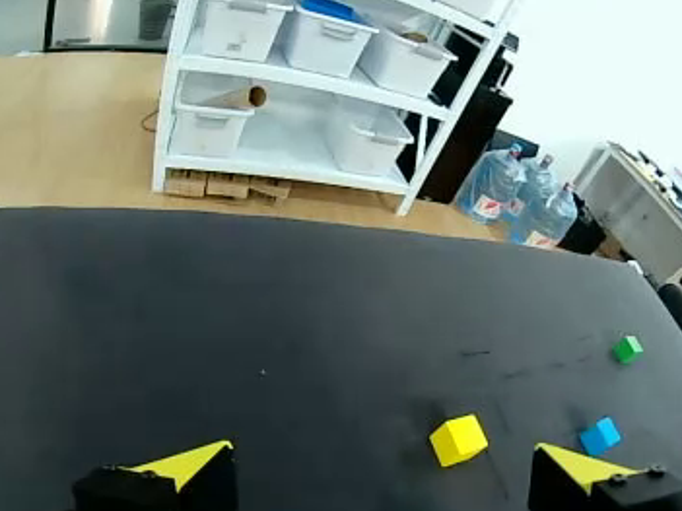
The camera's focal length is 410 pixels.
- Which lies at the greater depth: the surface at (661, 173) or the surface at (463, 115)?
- the surface at (661, 173)
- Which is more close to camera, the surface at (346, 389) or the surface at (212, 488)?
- the surface at (212, 488)
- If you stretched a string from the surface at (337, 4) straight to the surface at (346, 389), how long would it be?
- 153.3cm
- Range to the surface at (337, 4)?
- 139.0cm
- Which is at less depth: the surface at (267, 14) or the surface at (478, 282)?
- the surface at (478, 282)
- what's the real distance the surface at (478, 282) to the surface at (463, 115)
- 147.4cm
